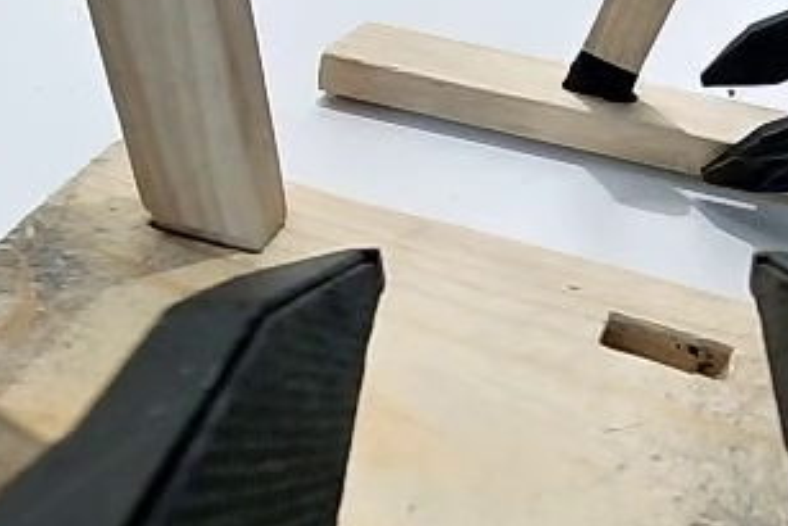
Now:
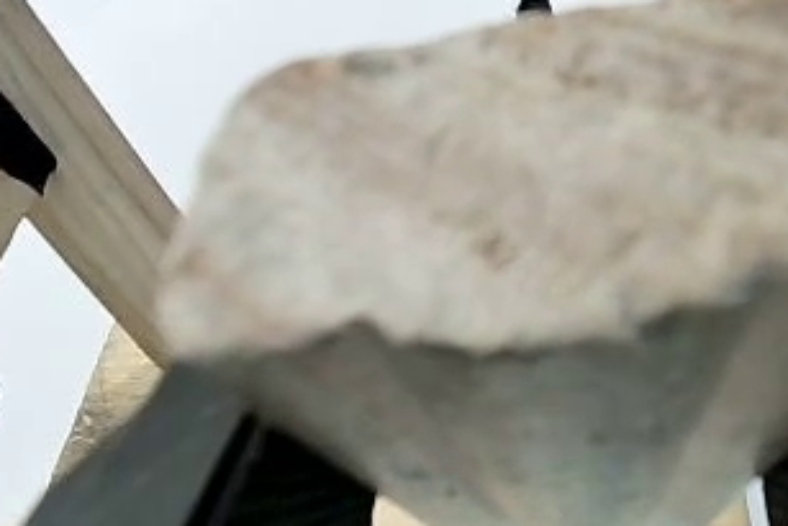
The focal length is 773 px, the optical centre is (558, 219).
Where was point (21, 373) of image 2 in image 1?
out of view
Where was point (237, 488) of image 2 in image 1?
on the gripper
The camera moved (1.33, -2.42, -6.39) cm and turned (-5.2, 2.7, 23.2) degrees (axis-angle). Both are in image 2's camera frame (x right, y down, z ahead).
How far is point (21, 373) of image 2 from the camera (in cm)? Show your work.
Same point in image 1: out of view, so can't triangulate
Depth by eye ≈ 30.3 cm
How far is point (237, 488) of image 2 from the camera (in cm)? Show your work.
Same point in image 1: it moves with the camera, so can't triangulate
Depth by eye ≈ 5.9 cm
